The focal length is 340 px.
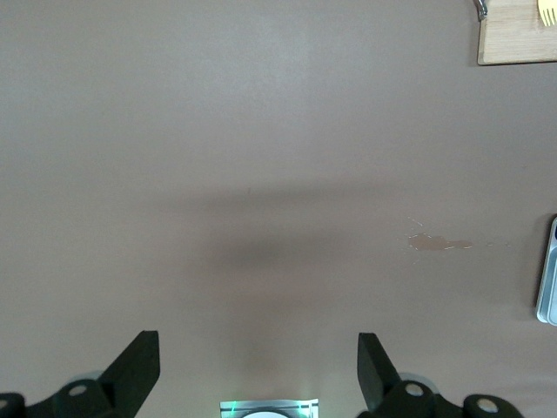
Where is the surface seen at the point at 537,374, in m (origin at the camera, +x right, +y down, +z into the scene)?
(0.499, 0.316, 0.652)

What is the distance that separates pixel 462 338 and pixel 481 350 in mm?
49

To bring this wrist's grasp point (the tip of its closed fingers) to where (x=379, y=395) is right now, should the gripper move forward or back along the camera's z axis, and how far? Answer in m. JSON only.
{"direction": "back", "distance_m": 0.048}

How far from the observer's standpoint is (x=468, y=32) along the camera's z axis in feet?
1.586

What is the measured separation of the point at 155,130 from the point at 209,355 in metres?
0.420

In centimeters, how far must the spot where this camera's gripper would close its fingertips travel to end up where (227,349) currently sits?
51.6

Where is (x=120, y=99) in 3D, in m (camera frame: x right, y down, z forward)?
(-0.243, -0.171, 0.507)

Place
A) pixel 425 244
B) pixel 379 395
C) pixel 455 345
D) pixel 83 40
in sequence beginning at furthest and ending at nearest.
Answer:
1. pixel 455 345
2. pixel 425 244
3. pixel 83 40
4. pixel 379 395

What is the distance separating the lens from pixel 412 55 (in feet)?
1.614

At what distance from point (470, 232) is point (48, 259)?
2.387ft

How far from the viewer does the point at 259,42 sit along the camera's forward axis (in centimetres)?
48.6

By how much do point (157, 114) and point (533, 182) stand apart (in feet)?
2.002

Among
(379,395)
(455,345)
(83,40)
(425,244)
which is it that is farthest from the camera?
(455,345)

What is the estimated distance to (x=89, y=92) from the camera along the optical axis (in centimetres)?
50.4

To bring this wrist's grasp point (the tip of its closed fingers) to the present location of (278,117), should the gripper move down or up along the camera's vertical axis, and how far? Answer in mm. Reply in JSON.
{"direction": "up", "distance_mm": 209}

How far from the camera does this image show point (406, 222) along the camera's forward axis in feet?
1.855

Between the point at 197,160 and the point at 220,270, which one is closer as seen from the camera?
the point at 197,160

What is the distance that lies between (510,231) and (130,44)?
67.4 cm

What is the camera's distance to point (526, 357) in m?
0.641

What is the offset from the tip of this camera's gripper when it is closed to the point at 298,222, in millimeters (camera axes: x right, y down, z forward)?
(40, -46, 400)

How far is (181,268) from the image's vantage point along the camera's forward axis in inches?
23.07

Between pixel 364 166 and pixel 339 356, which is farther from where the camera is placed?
pixel 339 356

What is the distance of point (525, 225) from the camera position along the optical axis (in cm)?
56.8

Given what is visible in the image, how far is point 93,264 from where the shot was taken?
583 millimetres

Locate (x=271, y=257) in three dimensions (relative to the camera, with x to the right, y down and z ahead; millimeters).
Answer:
(-16, 76, 581)

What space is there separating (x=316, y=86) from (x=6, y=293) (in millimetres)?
642

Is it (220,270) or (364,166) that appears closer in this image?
(364,166)
